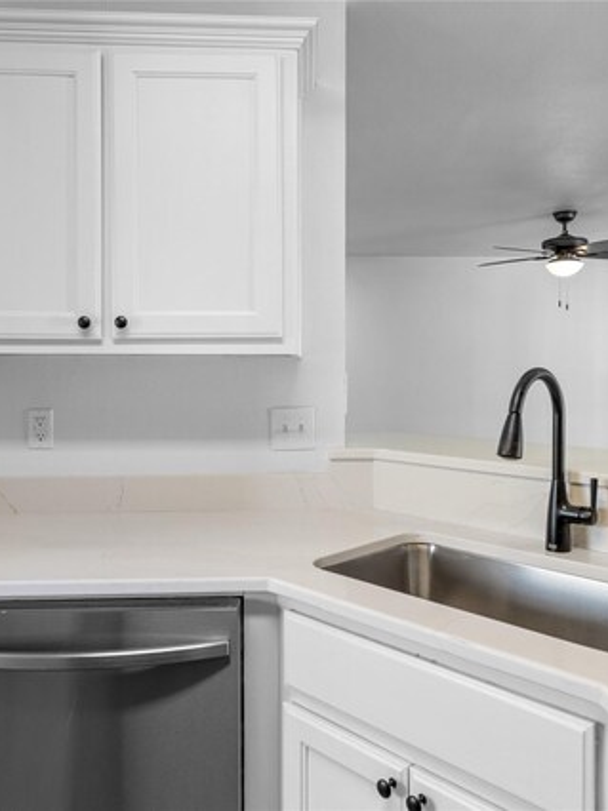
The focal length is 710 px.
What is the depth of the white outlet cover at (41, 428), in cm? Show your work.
Endpoints: (39, 407), (39, 448)
True span ≈ 11.1 cm
Span in pixels = 448 − 407 = 41 px
Depth = focal length × true span ÷ span in pixels = 710 × 11.1 ÷ 41 = 192.2 cm
